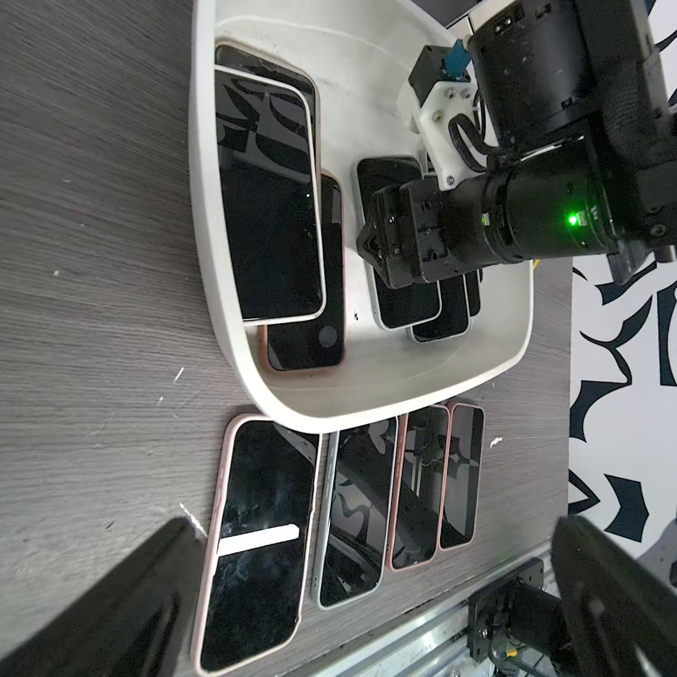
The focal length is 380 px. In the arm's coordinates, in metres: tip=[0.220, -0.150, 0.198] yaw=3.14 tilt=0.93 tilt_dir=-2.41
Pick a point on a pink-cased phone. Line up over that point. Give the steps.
Pink-cased phone: at (241, 419)
Where the gripper would land: (150, 440)
Error right in the image ≈ 0.053 m
Error up in the image ≈ 0.007 m
Image right, in the arm's axes = (cos(yaw), sin(yaw)) = (cos(3.14), sin(3.14)) = (-1.000, 0.002)
Image up, in the arm's axes = (-sin(yaw), cos(yaw)) = (-0.002, -1.000)
Move = error right * image right + error up * image up = 0.053 * (-1.000, 0.002) + 0.007 * (-0.002, -1.000) = (-0.053, -0.007) m
Goal = tip + move = (0.220, -0.150) + (-0.053, -0.007) = (0.167, -0.157) m
Distance to move = sqrt((-0.053)^2 + (-0.007)^2) = 0.053 m
Lined up to begin with (within 0.02 m)? 0.053 >= 0.02, so no
